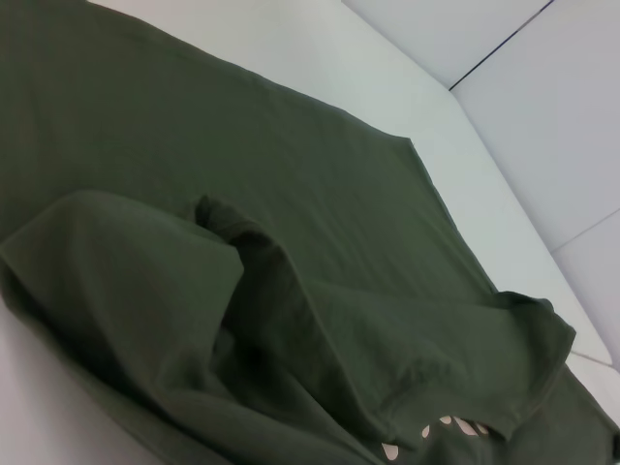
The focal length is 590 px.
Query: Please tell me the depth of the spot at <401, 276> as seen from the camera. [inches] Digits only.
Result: 19.4
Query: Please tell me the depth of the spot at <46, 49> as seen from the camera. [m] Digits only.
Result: 0.338
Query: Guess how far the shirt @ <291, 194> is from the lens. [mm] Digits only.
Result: 442
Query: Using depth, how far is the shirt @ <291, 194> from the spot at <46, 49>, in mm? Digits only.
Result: 187
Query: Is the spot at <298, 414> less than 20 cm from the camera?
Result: No
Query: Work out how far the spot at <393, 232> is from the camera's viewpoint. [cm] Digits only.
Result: 53.4
